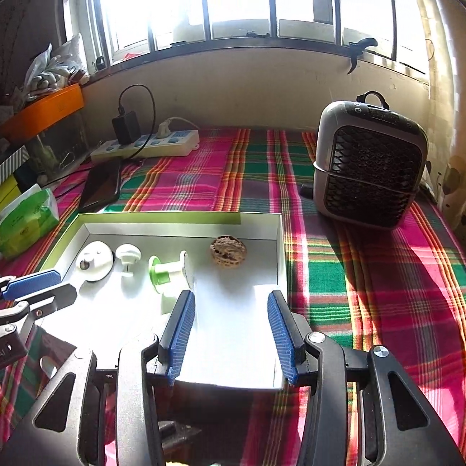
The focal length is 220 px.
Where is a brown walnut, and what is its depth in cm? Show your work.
Location: (228, 250)
Edge pixels: (211, 243), (244, 260)
Span in the image = √((244 − 211)² + (260 − 243)²) = 37 px
Real span ≈ 3.2 cm
Distance = focal length × real span / span in the image = 220 × 3.2 / 37 = 19.0 cm
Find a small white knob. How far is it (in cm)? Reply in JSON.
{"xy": [128, 254], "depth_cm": 19.8}
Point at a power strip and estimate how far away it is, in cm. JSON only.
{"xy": [151, 144], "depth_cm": 37.7}
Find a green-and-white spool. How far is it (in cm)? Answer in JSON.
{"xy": [167, 274], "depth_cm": 17.3}
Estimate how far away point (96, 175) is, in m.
0.35
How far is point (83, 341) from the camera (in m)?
0.15
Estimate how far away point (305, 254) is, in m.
0.21
